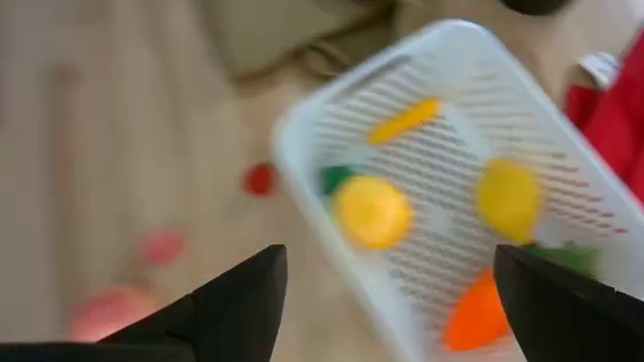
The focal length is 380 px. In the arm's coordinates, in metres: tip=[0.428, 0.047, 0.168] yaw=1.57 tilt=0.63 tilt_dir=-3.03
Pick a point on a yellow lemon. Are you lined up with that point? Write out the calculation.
Yellow lemon: pixel (370, 213)
Spot straight below the gripper: (399, 284)
Offset right in the picture ~ -0.018 m
Offset up in the picture ~ 0.044 m
Picture right, in the arm's axes = (cos(yaw), sin(yaw)) = (cos(1.57), sin(1.57)) = (0.001, 1.000)
Picture up, in the arm's axes = (-sin(yaw), cos(yaw)) = (-1.000, 0.001)
Move = offset right * picture right + offset up * picture up = -0.018 * (0.001, 1.000) + 0.044 * (-1.000, 0.001) = (-0.044, -0.018) m
New position = tip + move = (0.428, 0.047) + (-0.044, -0.018) = (0.384, 0.029) m
Distance to move = sqrt((-0.044)**2 + (-0.018)**2) = 0.048 m
Lined up (within 0.02 m)? 0.048 >= 0.02, so no
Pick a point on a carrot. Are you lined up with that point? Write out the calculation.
Carrot: pixel (404, 120)
Spot straight below the gripper: (399, 284)
Offset right in the picture ~ 0.007 m
Offset up in the picture ~ 0.126 m
Picture right, in the arm's axes = (cos(yaw), sin(yaw)) = (cos(1.57), sin(1.57)) = (0.001, 1.000)
Picture up, in the arm's axes = (-sin(yaw), cos(yaw)) = (-1.000, 0.001)
Move = offset right * picture right + offset up * picture up = 0.007 * (0.001, 1.000) + 0.126 * (-1.000, 0.001) = (-0.126, 0.007) m
New position = tip + move = (0.428, 0.047) + (-0.126, 0.007) = (0.302, 0.054) m
Distance to move = sqrt((-0.126)**2 + 0.007**2) = 0.126 m
Lined up (within 0.02 m)? 0.126 >= 0.02, so no
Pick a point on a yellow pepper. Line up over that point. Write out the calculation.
Yellow pepper: pixel (508, 196)
Spot straight below the gripper: (399, 284)
Offset right in the picture ~ 0.075 m
Offset up in the picture ~ 0.056 m
Picture right, in the arm's axes = (cos(yaw), sin(yaw)) = (cos(1.57), sin(1.57)) = (0.001, 1.000)
Picture up, in the arm's axes = (-sin(yaw), cos(yaw)) = (-1.000, 0.001)
Move = offset right * picture right + offset up * picture up = 0.075 * (0.001, 1.000) + 0.056 * (-1.000, 0.001) = (-0.056, 0.075) m
New position = tip + move = (0.428, 0.047) + (-0.056, 0.075) = (0.372, 0.122) m
Distance to move = sqrt((-0.056)**2 + 0.075**2) = 0.094 m
Lined up to begin with (within 0.02 m)? 0.094 >= 0.02, so no
